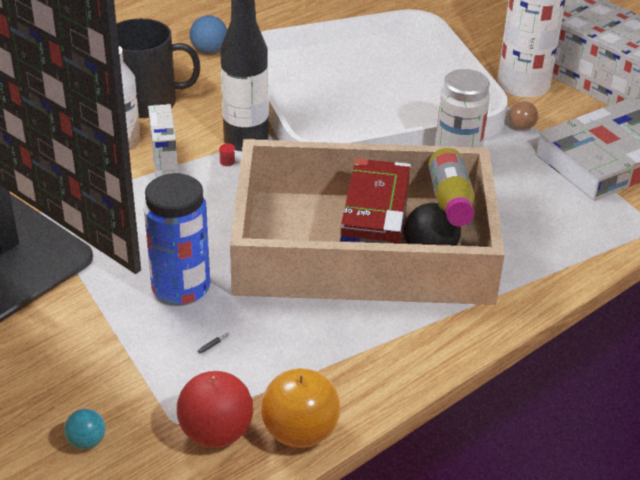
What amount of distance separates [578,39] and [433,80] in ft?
0.688

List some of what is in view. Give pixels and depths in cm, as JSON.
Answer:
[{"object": "ball", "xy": [523, 115], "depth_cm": 154.5}]

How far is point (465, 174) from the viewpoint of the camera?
52.34 inches

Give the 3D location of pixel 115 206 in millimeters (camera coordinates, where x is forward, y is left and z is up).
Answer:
(1086, 193, 32)

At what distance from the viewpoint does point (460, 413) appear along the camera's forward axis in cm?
241.2

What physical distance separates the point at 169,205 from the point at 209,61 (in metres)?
0.536

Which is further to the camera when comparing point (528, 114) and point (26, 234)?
point (528, 114)

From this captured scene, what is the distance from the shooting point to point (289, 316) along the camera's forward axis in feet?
4.211

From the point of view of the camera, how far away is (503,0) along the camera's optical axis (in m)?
1.852

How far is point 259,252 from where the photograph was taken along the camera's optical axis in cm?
126.4

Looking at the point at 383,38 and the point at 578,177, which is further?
the point at 383,38

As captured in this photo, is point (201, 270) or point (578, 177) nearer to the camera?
point (201, 270)

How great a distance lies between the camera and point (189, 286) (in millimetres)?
1272

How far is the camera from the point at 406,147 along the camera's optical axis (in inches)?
55.38

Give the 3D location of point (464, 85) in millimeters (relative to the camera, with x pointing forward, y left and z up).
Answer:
(1418, -178, 190)

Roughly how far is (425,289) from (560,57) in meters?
0.528

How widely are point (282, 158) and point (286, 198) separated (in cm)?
5.5

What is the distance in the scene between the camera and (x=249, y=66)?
56.51 inches
